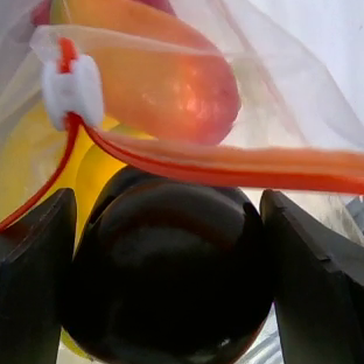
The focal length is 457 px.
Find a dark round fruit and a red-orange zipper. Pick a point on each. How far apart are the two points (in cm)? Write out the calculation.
Dark round fruit: at (173, 285), depth ≈ 11.0 cm
Red-orange zipper: at (270, 164), depth ≈ 10.5 cm
Gap in the image plane ≈ 3.7 cm
Depth gap = 11.0 - 10.5 = 0.5 cm
Total distance = sqrt(gap in the image plane^2 + depth gap^2) = sqrt(3.7^2 + 0.5^2) = 3.7 cm
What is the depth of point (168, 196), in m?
0.117
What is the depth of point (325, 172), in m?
0.103
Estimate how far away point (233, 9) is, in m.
0.382
